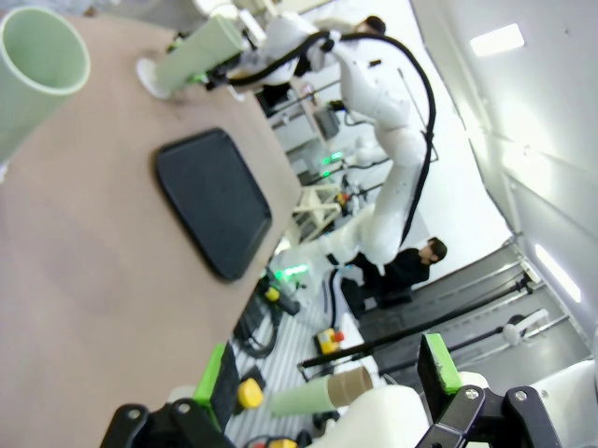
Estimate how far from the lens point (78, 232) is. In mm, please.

323

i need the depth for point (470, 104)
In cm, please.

396

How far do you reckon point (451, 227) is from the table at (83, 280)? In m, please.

4.30

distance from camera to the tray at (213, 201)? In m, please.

0.63

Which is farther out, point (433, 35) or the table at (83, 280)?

point (433, 35)

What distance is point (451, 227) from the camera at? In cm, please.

403

